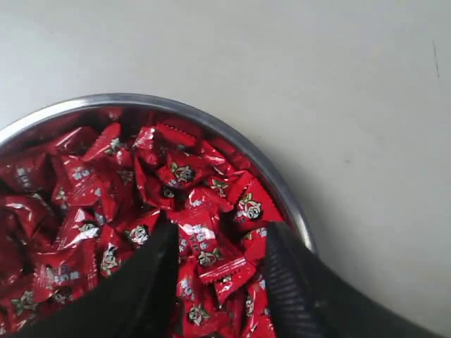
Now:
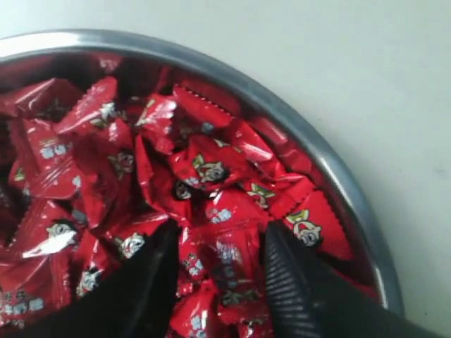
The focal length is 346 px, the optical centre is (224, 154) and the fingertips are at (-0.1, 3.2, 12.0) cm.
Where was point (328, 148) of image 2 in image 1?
[255, 149]
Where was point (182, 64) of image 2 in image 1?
[161, 108]
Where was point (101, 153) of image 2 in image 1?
[112, 169]
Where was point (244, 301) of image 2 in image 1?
[213, 259]
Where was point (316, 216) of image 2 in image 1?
[256, 196]
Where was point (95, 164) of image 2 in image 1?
[108, 176]
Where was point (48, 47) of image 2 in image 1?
[76, 107]
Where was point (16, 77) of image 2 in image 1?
[56, 129]
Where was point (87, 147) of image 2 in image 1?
[103, 167]
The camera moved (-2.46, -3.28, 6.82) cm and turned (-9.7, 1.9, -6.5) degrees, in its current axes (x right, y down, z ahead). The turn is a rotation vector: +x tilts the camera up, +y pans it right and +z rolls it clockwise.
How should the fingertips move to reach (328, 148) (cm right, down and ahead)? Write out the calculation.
Same point in image 1: (255, 149)
Lens distortion: small
Corrected for the turn = (255, 149) rotated by (9.7, -1.9, 6.5) degrees = (248, 93)
Parallax in x = 248 − 328 = -80 px
Pixels from centre = 248 − 224 = 24 px
Depth = (focal length × move right − pixels from centre × move ahead) / parallax = (346 × (-2.46) − 24 × 6.82) / (-80) = (-851.16 − 163.68) / (-80) = -1014.84 / (-80) = 12.7 cm
Right of the camera = (x − centre x) × depth / focal length = (328 − 224) × 12.7 / 346 = 3.8 cm
Down from the camera = (y − centre y) × depth / focal length = (148 − 154) × 12.7 / 346 = -0.2 cm
From the fingertips = (right, down, depth) − fingertips = (3.8, -0.2, 12.7) − (-0.1, 3.2, 12.0) = (3.9, -3.4, 0.7) cm
Between the fingers? no
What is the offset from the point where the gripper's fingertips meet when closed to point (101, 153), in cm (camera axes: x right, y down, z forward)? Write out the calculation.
Same point in image 1: (112, 169)
Lens distortion: small
Corrected for the turn = (112, 169) rotated by (9.7, -1.9, 6.5) degrees = (100, 96)
Parallax in y = 96 − 153 = -57 px
Pixels from centre = 96 − 154 = -58 px
Depth = (focal length × move down − pixels from centre × move ahead) / parallax = (346 × (-3.28) − (-58) × 6.82) / (-57) = (-1134.88 − (-395.56)) / (-57) = -739.32 / (-57) = 13.0 cm
Right of the camera = (x − centre x) × depth / focal length = (101 − 224) × 13.0 / 346 = -4.6 cm
Down from the camera = (y − centre y) × depth / focal length = (153 − 154) × 13.0 / 346 = 0.0 cm
From the fingertips = (right, down, depth) − fingertips = (-4.6, 0.0, 13.0) − (-0.1, 3.2, 12.0) = (-4.5, -3.2, 1.0) cm
Between the fingers? no
